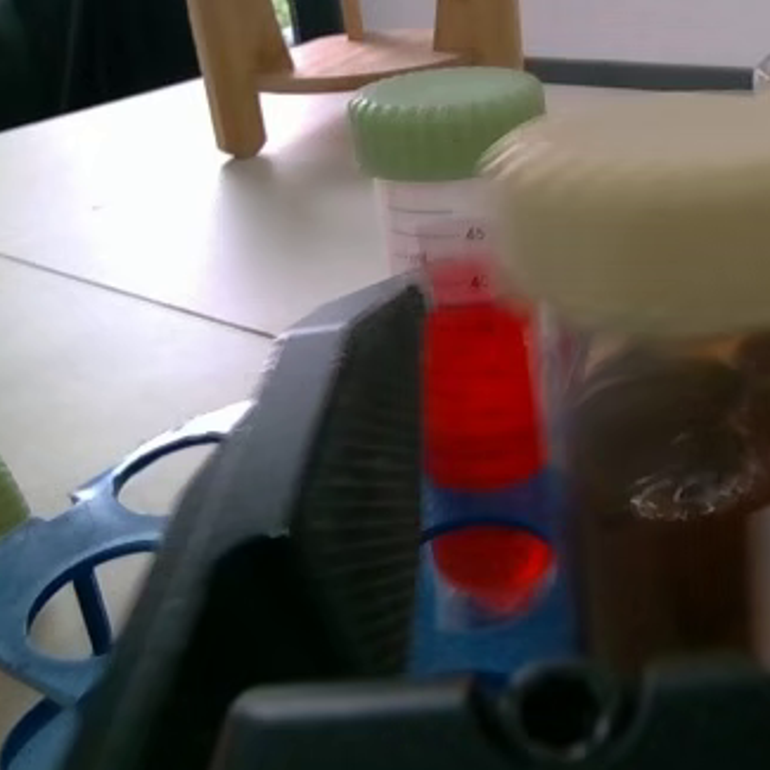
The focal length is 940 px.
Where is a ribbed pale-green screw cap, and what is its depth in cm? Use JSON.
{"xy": [425, 126], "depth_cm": 15.9}
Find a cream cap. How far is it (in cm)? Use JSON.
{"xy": [674, 214], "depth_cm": 8.2}
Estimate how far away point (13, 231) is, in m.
0.478
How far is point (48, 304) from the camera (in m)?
0.392
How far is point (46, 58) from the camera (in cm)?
92.1
